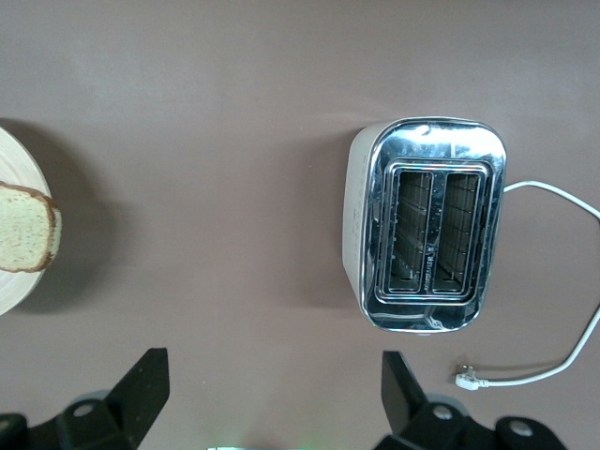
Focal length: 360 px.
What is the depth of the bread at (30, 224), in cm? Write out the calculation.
Real size ~ 12.3 cm
Opposite edges: (30, 188), (30, 272)
Size in the image = 272 - 188 = 84 px
Depth = focal length * real size / size in the image = 360 * 12.3 / 84 = 52.7 cm
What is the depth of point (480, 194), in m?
0.395
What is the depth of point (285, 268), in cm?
59.9
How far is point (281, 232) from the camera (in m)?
0.584
